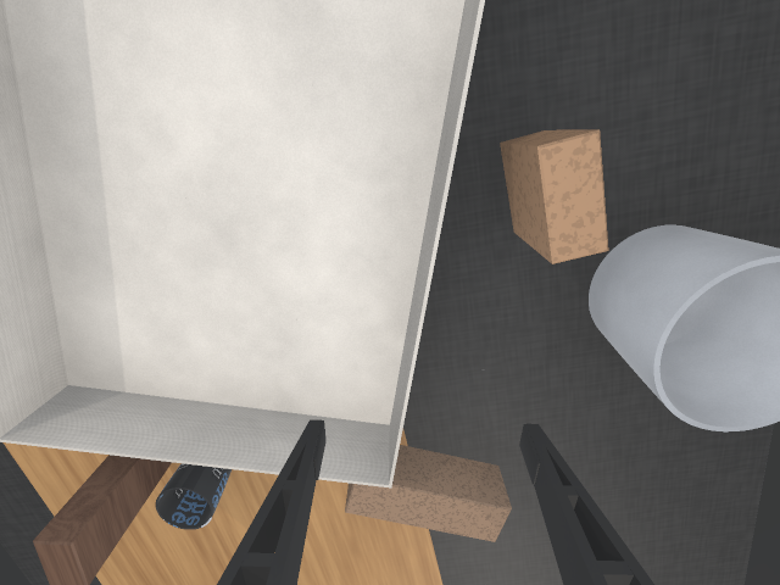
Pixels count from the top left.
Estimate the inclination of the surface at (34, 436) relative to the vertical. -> About 1 deg
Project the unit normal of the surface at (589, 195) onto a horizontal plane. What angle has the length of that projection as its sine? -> About 0 deg
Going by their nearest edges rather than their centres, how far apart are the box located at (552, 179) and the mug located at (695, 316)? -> About 0.030 metres
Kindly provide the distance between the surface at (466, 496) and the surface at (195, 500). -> About 0.159 metres
